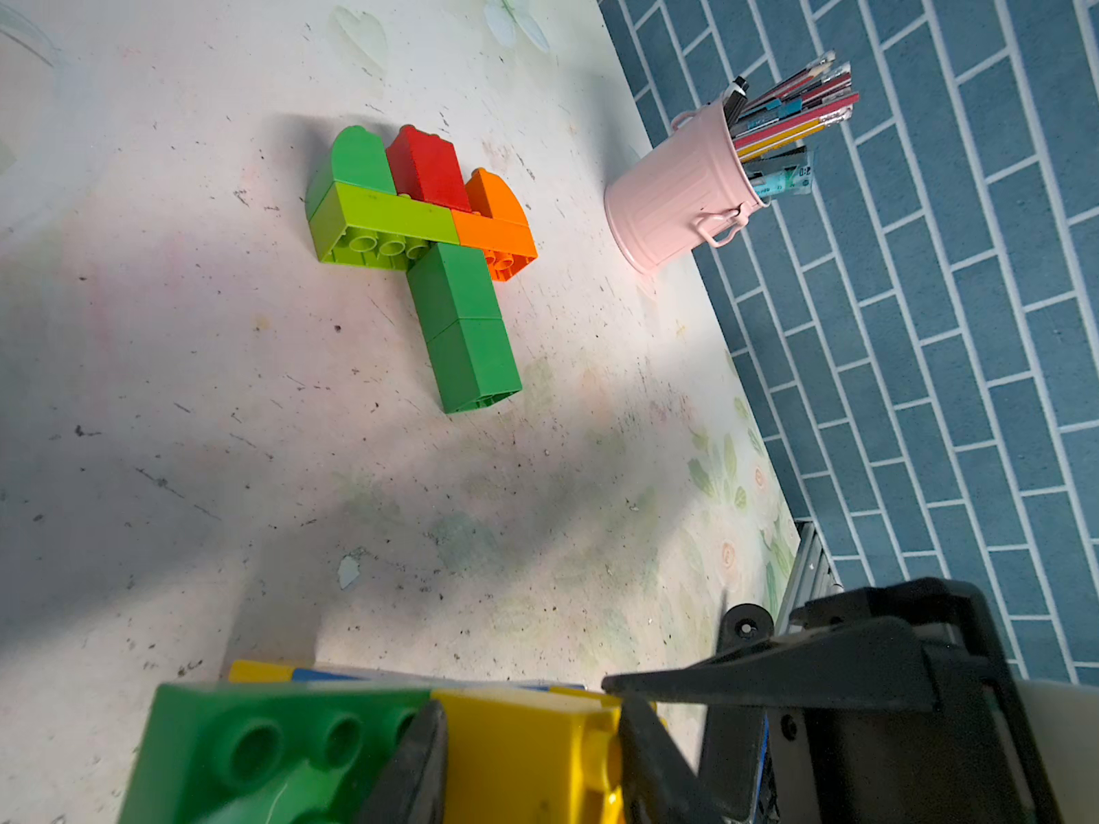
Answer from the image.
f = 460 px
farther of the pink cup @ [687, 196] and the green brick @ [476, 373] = The pink cup
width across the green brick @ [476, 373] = 44mm
